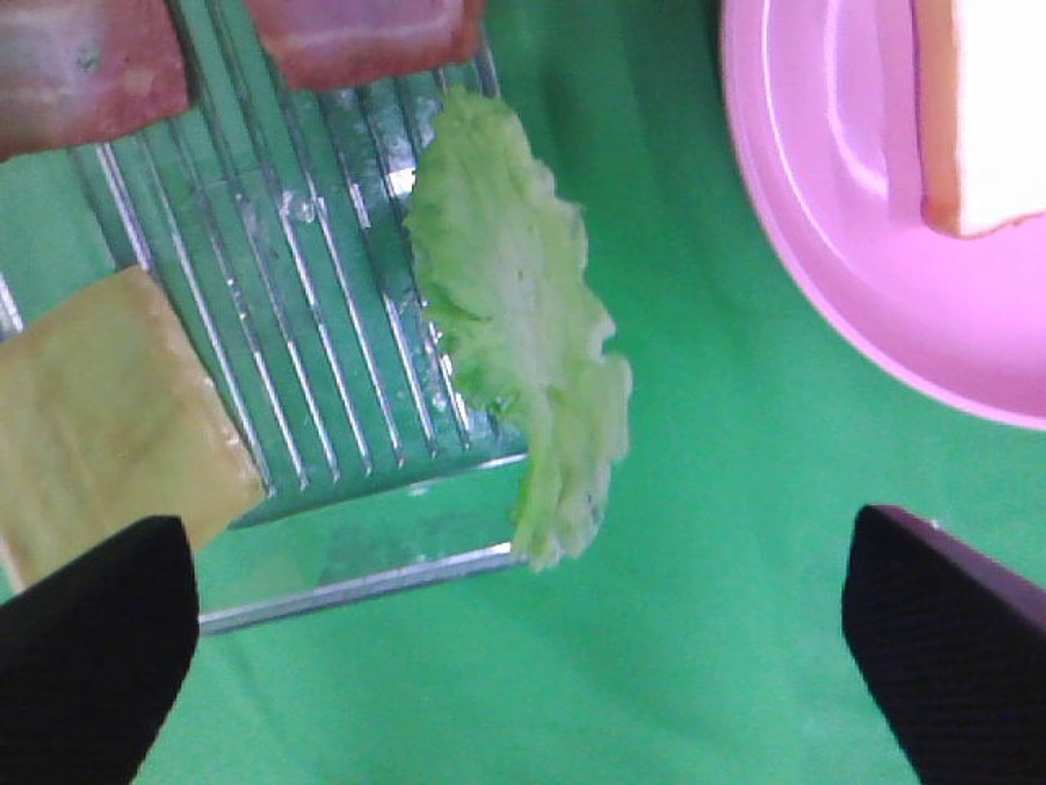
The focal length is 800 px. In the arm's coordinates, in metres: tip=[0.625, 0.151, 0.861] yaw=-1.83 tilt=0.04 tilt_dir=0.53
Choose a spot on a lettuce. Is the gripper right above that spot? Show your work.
Lettuce: pixel (549, 388)
Spot straight below the gripper: (526, 317)
Offset right in the image ≈ 0.006 m
Offset up in the image ≈ 0.010 m, ignoring height (the point only appears below the landing spot because of the viewpoint)
Image right, in the arm's axes = (cos(yaw), sin(yaw)) = (cos(-1.83), sin(-1.83)) = (-0.256, -0.967)
Image up, in the arm's axes = (-sin(yaw), cos(yaw)) = (0.967, -0.256)
Move = offset right × image right + offset up × image up = 0.006 × (-0.256, -0.967) + 0.010 × (0.967, -0.256) = (0.008, -0.008) m
Goal = tip + move = (0.625, 0.151) + (0.008, -0.008) = (0.633, 0.143) m
Distance to move = √(0.008² + (-0.008)²) = 0.011 m
Lined up (within 0.02 m)? 0.011 < 0.02, so yes
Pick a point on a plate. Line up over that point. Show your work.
Plate: pixel (945, 311)
Spot straight below the gripper: (526, 317)
Offset right in the image ≈ 0.118 m
Offset up in the image ≈ 0.010 m
Image right, in the arm's axes = (cos(yaw), sin(yaw)) = (cos(-1.83), sin(-1.83)) = (-0.256, -0.967)
Image up, in the arm's axes = (-sin(yaw), cos(yaw)) = (0.967, -0.256)
Move = offset right × image right + offset up × image up = 0.118 × (-0.256, -0.967) + 0.010 × (0.967, -0.256) = (-0.021, -0.117) m
Goal = tip + move = (0.625, 0.151) + (-0.021, -0.117) = (0.604, 0.034) m
Distance to move = √((-0.021)² + (-0.117)²) = 0.119 m
Lined up to begin with (within 0.02 m)? 0.119 ≥ 0.02, so no
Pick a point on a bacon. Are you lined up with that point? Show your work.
Bacon: pixel (329, 44)
Spot straight below the gripper: (526, 317)
Offset right in the image ≈ -0.054 m
Offset up in the image ≈ 0.077 m
Image right, in the arm's axes = (cos(yaw), sin(yaw)) = (cos(-1.83), sin(-1.83)) = (-0.256, -0.967)
Image up, in the arm's axes = (-sin(yaw), cos(yaw)) = (0.967, -0.256)
Move = offset right × image right + offset up × image up = -0.054 × (-0.256, -0.967) + 0.077 × (0.967, -0.256) = (0.088, 0.033) m
Goal = tip + move = (0.625, 0.151) + (0.088, 0.033) = (0.713, 0.184) m
Distance to move = √(0.088² + 0.033²) = 0.094 m
Lined up (within 0.02 m)? 0.094 ≥ 0.02, so no
